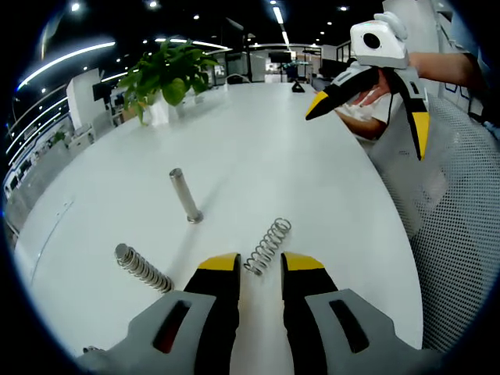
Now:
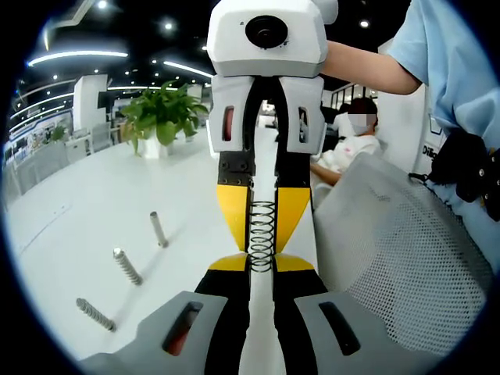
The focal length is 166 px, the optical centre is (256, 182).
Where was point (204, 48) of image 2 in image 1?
[196, 17]
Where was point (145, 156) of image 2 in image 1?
[153, 124]
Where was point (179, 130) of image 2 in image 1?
[188, 88]
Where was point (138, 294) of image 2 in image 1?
hidden
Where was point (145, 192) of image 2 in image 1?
[159, 158]
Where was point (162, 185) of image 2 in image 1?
[179, 145]
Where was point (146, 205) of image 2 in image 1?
[162, 172]
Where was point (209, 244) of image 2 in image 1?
[264, 206]
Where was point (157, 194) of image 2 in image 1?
[174, 157]
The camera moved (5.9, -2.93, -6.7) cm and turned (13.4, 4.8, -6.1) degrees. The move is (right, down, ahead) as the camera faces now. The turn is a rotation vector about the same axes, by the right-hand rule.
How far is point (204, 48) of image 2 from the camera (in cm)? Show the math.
In image 1: (196, 17)
Lens distortion: too large to triangulate
Estimated depth ≈ 336.2 cm
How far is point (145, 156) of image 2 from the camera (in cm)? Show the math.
In image 1: (153, 124)
Lens distortion: too large to triangulate
Estimated depth ≈ 57.4 cm
